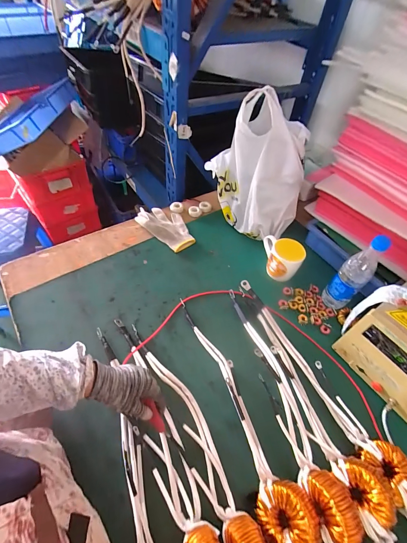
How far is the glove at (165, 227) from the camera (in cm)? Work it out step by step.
Edges: (140, 207), (191, 245)
Actual size ≈ 19.7 cm
Size in pixels = √((191 - 140)² + (245 - 207)²) = 64 px
Focal length ≈ 270 px
Depth = focal length × actual size / size in pixels = 270 × 19.7 / 64 = 83.1 cm
